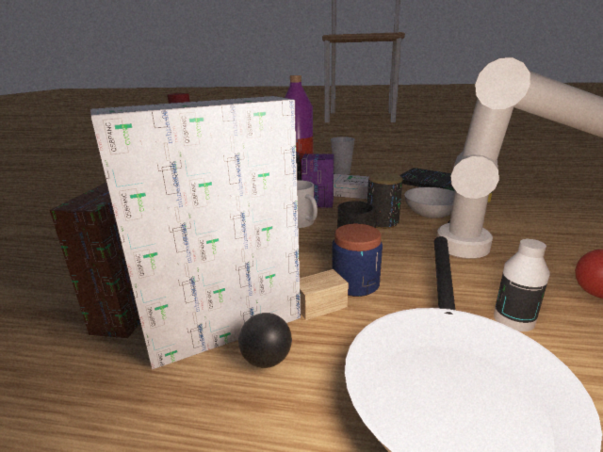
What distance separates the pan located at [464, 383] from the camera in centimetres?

44.1cm

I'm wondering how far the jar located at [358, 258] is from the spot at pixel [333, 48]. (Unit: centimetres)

217.6cm

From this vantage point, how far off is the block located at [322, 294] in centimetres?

55.5cm

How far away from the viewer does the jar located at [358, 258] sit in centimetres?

57.7cm

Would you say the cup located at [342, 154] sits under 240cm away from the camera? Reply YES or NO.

YES

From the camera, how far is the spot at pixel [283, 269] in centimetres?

51.7cm

